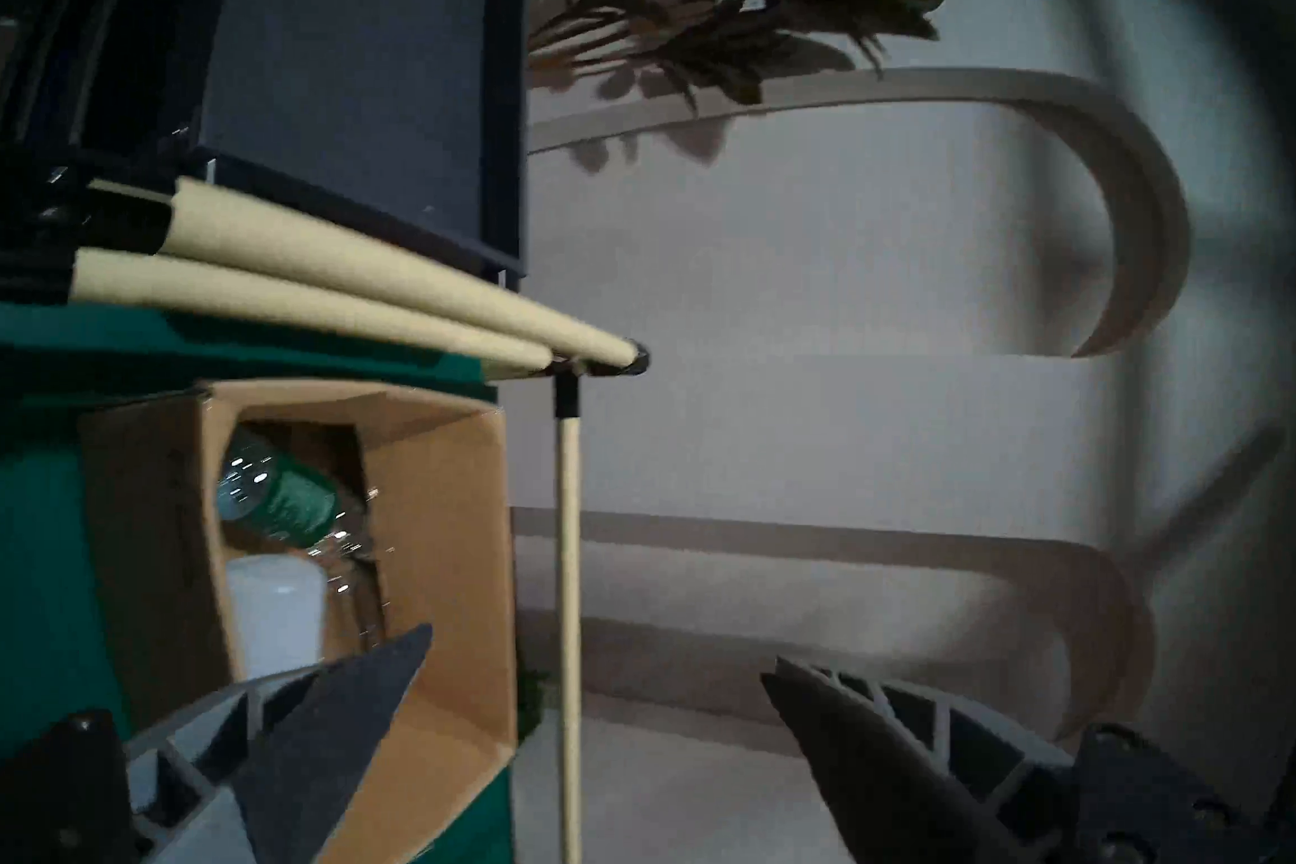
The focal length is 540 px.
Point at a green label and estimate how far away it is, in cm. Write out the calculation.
Pixel: (299, 508)
Edge pixels: (279, 539), (315, 470)
Size in pixels = √((315 - 279)² + (539 - 470)²) = 78 px
Real size ≈ 5.5 cm
Depth = focal length · real size / size in pixels = 540 · 5.5 / 78 = 38.1 cm
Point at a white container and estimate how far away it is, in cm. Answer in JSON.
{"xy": [279, 593], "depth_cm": 34.3}
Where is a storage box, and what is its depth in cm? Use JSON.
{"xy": [428, 451], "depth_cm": 43.2}
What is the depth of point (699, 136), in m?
1.735
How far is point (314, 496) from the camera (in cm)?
37.7
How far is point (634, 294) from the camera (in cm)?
192.5
